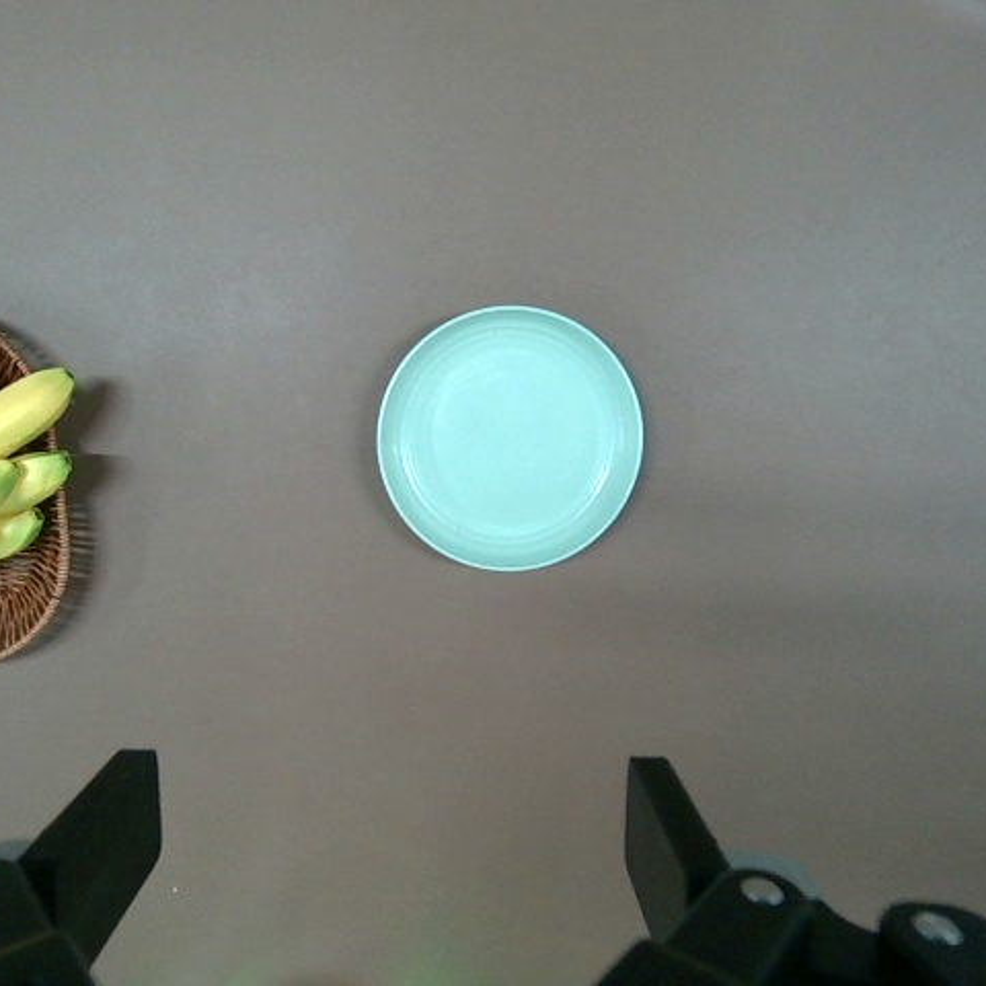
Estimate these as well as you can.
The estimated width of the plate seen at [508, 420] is 198 mm.
